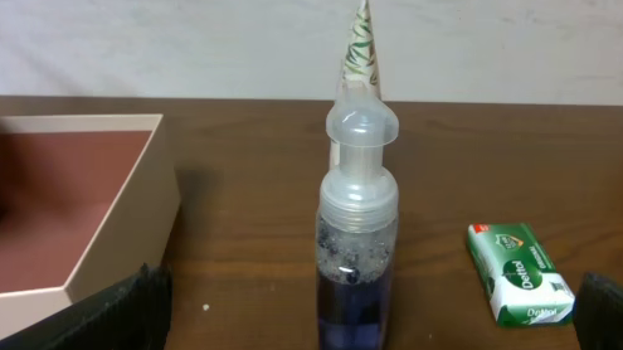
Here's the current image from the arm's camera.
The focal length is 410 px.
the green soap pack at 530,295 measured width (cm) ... 5.5
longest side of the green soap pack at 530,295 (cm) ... 8.4
